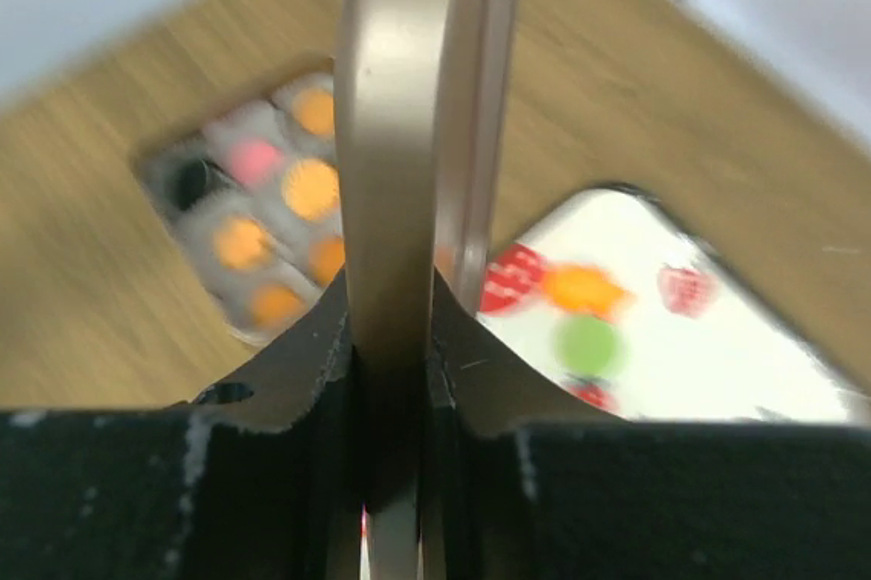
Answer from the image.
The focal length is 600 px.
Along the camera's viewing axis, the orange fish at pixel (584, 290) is 462 mm out.
